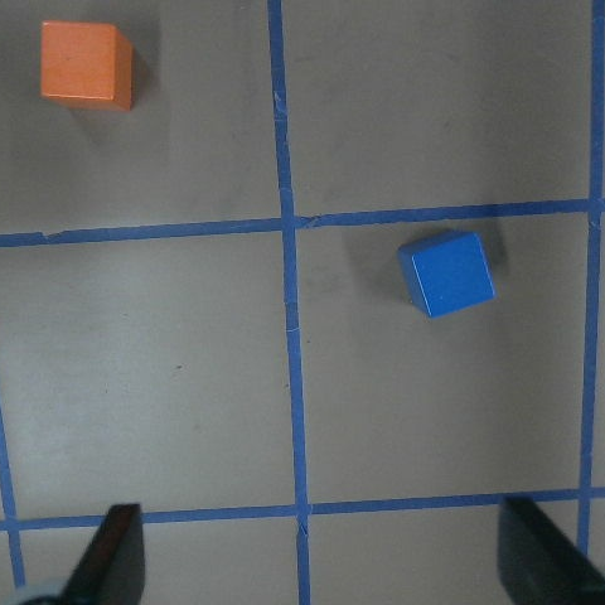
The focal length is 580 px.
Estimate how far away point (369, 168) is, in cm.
44.7
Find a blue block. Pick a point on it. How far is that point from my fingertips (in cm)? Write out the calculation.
Where the fingertips would meet: pixel (317, 517), depth: about 16.0 cm
Blue block: pixel (445, 271), depth: about 40.9 cm
Forward = object depth - fingertip depth = 40.9 - 16.0 = 24.9 cm
Right of the fingertips: about 10.6 cm
Down from the fingertips: about -7.9 cm
Total distance = sqrt(forward^2 + right^2 + down^2) = sqrt(24.9^2 + 10.6^2 + (-7.9)^2) = 28.2 cm
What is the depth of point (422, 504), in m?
0.492
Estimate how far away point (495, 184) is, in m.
0.449
